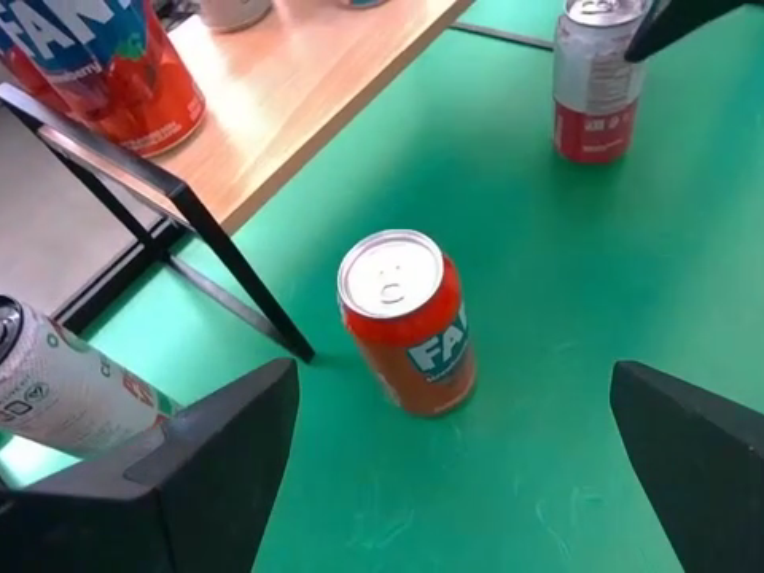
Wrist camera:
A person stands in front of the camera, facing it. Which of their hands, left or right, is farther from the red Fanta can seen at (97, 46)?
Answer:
left
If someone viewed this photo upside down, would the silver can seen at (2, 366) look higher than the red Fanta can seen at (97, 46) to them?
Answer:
yes
